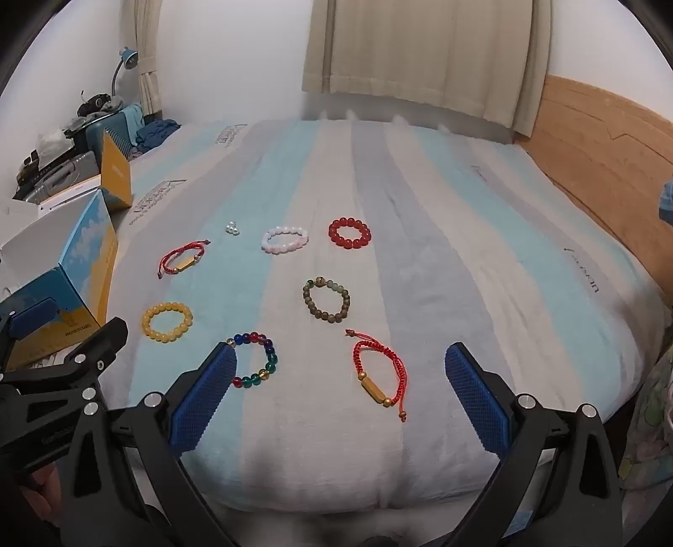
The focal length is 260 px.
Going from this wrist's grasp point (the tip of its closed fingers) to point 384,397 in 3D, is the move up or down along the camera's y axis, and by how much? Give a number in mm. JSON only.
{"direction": "down", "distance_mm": 78}

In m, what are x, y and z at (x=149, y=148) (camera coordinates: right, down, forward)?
(-0.942, -0.609, 0.878)

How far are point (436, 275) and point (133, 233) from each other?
1.804 ft

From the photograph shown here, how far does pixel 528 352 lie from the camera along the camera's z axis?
0.862 ft

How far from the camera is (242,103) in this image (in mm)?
1027

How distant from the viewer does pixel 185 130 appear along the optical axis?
0.964 metres

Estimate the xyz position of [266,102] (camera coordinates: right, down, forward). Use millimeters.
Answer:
(-383, -856, 1042)

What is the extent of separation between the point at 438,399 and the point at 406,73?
123.8 cm

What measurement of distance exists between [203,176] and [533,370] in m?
0.817

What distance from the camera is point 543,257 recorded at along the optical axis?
42.7 cm

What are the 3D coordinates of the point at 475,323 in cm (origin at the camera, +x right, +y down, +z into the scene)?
(16.9, 6.3, 29.7)

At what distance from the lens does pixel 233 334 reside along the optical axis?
26.1 centimetres

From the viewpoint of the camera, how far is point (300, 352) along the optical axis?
0.836 feet

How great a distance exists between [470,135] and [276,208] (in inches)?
49.86

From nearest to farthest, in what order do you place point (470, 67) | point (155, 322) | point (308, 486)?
point (308, 486) < point (155, 322) < point (470, 67)

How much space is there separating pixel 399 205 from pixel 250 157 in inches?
20.08

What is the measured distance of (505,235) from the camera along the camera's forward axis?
47.4cm

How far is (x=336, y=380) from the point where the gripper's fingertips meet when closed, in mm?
124

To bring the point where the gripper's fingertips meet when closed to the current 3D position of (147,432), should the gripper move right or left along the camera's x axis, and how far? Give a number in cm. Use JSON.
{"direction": "left", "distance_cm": 5.4}

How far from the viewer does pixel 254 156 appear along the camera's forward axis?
0.732 metres

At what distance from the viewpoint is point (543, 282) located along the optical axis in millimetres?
365

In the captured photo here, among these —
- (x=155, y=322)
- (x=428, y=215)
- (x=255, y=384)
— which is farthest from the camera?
(x=428, y=215)

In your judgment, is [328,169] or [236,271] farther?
[328,169]

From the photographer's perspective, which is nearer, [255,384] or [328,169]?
[255,384]

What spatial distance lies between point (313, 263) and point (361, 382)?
0.588 feet

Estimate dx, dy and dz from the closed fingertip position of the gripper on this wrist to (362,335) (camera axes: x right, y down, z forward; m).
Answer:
(0.019, 0.029, 0.145)

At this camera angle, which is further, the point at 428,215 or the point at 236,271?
the point at 428,215
